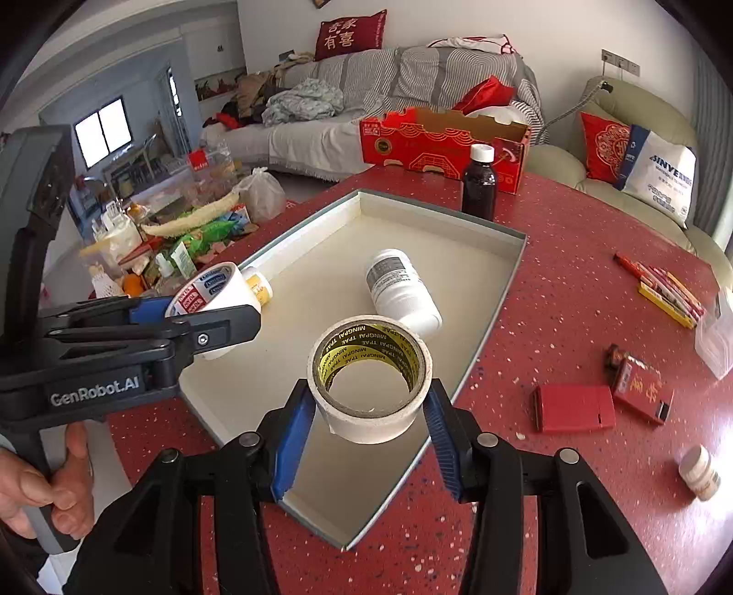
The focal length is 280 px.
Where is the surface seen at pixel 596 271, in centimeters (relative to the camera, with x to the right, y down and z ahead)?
(26.5, -4.9, 24.9)

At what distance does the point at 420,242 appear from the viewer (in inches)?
11.39

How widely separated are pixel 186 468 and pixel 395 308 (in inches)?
5.70

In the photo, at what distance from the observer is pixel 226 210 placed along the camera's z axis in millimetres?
633

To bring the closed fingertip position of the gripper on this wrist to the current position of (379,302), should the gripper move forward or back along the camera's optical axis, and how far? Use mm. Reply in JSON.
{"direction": "forward", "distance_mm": 63}

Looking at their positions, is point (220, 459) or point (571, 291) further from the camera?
point (571, 291)

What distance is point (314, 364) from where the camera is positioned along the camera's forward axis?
4.14 inches

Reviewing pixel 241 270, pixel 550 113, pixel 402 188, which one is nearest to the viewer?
pixel 241 270

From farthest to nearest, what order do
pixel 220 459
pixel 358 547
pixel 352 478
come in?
pixel 352 478 → pixel 358 547 → pixel 220 459

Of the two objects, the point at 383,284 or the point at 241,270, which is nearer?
the point at 383,284

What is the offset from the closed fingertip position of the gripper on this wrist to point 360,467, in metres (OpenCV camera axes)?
(-0.006, 0.053, 0.018)

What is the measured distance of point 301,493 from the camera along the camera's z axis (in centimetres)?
13.8

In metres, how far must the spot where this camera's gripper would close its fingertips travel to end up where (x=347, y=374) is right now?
0.06

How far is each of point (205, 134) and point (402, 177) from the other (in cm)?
254.4

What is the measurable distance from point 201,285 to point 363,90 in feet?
6.47

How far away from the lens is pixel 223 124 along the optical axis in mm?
1878

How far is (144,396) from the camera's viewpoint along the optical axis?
0.07 m

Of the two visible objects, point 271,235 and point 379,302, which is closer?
point 379,302

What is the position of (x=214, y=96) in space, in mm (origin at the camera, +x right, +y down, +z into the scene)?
(-2337, -3275, 2824)

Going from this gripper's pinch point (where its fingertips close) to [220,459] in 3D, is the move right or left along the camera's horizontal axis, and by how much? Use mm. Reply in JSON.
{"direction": "left", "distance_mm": 42}

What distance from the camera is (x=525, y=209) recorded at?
345 mm

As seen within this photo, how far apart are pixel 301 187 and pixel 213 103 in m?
3.34

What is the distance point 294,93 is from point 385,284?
2.07m

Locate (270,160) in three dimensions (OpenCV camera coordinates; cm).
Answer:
(-65.3, -100.9, 159.3)

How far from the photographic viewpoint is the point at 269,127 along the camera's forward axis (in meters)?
1.54

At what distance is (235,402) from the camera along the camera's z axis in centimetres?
17.9

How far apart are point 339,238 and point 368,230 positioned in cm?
3.6
